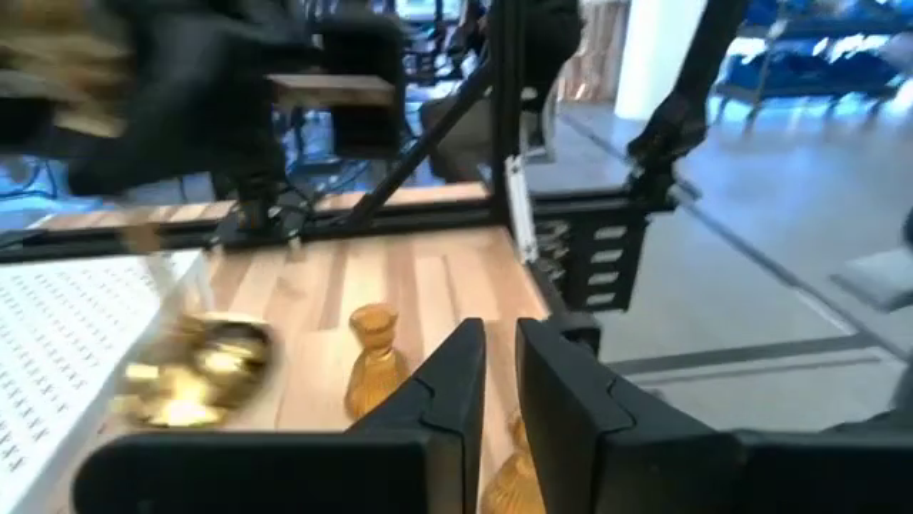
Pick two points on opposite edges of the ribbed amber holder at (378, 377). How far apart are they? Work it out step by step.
Real size ≈ 4.7 cm
Edges: (355, 361), (406, 365)
Apparent size = √((406 - 355)² + (365 - 361)²) = 51 px
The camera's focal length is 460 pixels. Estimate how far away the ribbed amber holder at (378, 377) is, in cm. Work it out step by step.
Distance = focal length × real size / apparent size = 460 × 4.7 / 51 = 42.4 cm
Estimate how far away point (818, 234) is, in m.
2.785
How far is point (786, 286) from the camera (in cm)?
231.8
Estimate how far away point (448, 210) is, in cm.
79.5
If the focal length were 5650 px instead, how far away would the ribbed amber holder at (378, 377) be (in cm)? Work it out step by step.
Distance = focal length × real size / apparent size = 5650 × 4.7 / 51 = 520.7 cm
